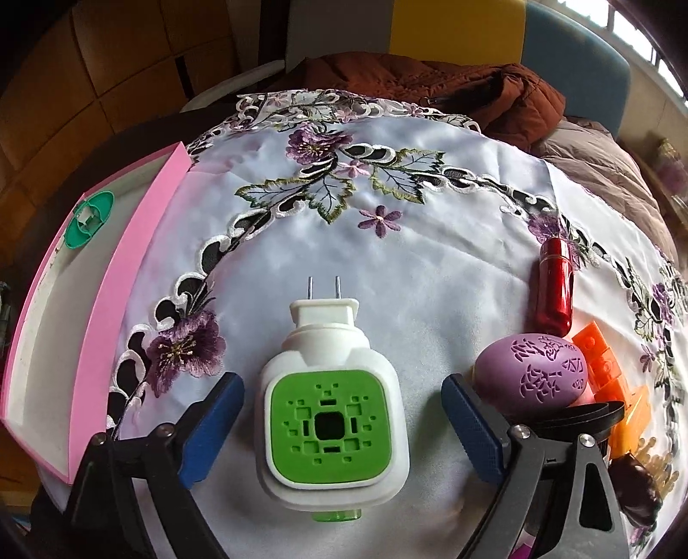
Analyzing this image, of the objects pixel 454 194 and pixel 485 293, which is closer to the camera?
pixel 485 293

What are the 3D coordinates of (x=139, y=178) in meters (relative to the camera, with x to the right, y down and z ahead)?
(-0.233, -0.142, 0.213)

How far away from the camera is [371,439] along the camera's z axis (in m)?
0.069

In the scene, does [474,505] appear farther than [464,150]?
No

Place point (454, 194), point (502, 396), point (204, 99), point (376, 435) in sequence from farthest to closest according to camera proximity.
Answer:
point (204, 99) → point (454, 194) → point (502, 396) → point (376, 435)

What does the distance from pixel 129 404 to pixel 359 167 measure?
237 millimetres

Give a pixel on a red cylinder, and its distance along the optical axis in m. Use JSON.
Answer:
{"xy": [555, 288], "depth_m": 0.121}

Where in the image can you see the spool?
(89, 219)

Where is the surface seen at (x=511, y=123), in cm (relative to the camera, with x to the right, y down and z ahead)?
(30.9, -32.4, 32.6)

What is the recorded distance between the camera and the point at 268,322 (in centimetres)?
13.1

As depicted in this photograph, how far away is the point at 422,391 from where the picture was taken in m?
0.114

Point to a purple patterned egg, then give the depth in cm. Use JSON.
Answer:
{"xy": [533, 374], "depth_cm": 9.1}

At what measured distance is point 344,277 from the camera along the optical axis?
143mm

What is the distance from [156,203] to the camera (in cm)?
16.9

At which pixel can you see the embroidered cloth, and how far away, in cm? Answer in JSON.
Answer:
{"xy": [387, 267], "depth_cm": 14.6}

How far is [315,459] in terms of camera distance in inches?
2.62

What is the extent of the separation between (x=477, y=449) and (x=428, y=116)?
33.8 centimetres

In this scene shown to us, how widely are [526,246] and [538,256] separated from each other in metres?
0.012

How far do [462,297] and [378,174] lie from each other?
0.379 feet

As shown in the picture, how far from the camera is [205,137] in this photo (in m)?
0.256

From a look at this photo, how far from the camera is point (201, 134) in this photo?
0.272 m
